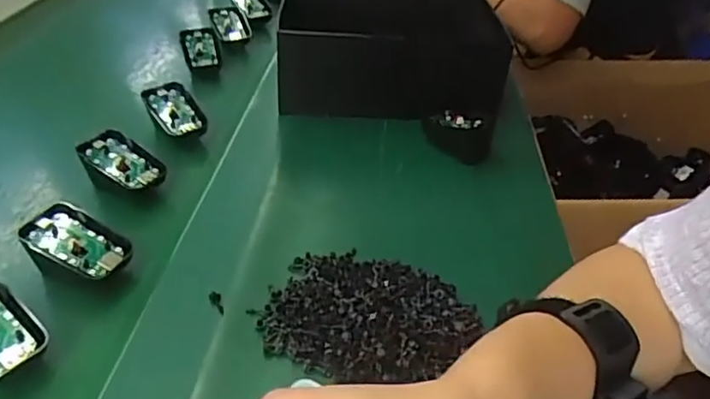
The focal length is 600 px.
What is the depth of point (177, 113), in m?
0.572
